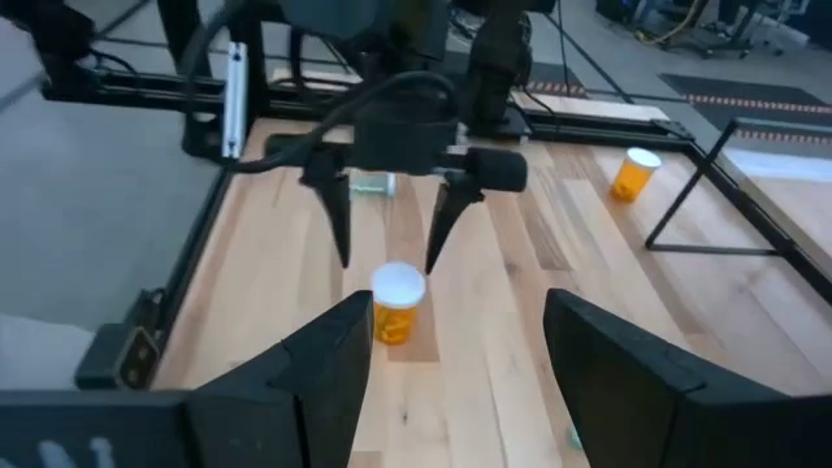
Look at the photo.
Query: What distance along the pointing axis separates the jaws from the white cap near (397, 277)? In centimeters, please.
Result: 22.4 cm.
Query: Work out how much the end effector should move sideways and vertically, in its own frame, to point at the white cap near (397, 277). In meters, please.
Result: 0.032 m to the left; 0.102 m down.
